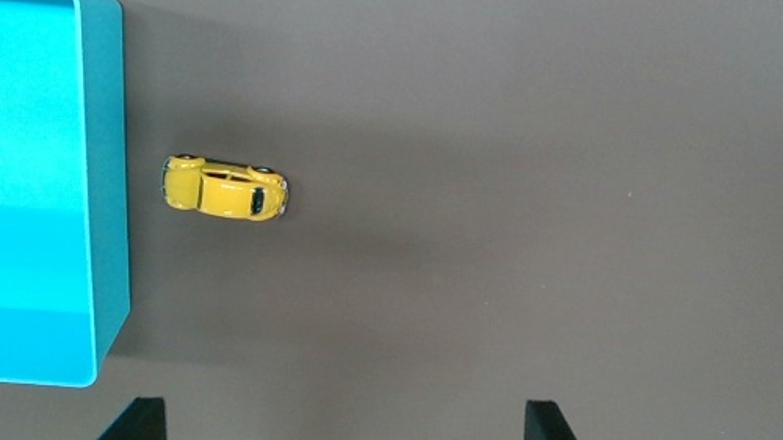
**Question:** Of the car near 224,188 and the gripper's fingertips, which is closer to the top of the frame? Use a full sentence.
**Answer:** The car near 224,188 is closer to the top edge than the gripper's fingertips.

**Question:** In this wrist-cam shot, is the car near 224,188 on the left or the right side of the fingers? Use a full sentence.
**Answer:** The side of the gripper that the car near 224,188 is on is the left.

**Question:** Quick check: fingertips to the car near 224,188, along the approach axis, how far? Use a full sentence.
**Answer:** Measured along the approach axis, the fingertips are short of the car near 224,188 by 0.362 metres.

